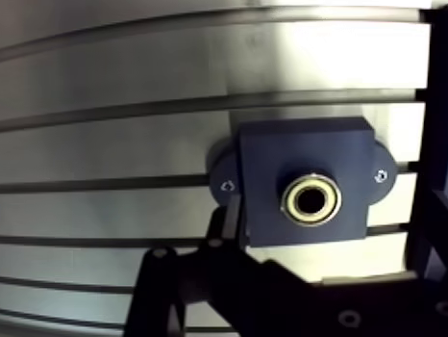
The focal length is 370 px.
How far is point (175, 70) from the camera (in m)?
0.204
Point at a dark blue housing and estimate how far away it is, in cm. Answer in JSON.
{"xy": [262, 168], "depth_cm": 20.5}
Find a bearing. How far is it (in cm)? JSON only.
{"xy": [311, 197], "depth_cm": 21.1}
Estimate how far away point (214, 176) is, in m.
0.224
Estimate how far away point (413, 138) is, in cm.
22.8
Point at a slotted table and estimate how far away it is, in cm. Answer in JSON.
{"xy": [107, 120], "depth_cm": 21.5}
